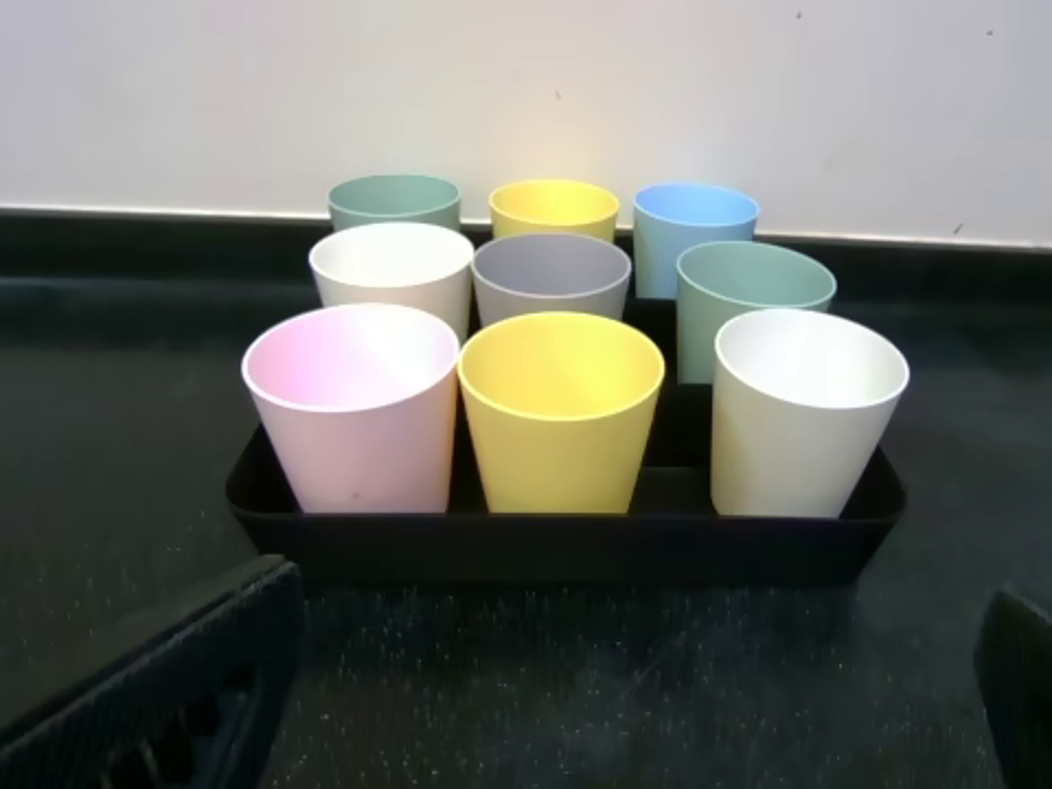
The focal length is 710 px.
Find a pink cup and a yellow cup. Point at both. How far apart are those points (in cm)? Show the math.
Pink cup: pixel (349, 369), depth ≈ 28.1 cm
Yellow cup: pixel (559, 369), depth ≈ 29.2 cm
Offset across the image ≈ 8.3 cm
Depth offset = 29.2 − 28.1 = 1.1 cm
Straight-line distance = √(offset across the image² + depth offset²) = √(8.3² + 1.1²) = 8.4 cm
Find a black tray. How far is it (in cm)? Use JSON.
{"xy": [676, 546], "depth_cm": 27.0}
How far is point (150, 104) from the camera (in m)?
0.436
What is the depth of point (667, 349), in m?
0.404
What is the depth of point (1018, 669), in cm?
8.3
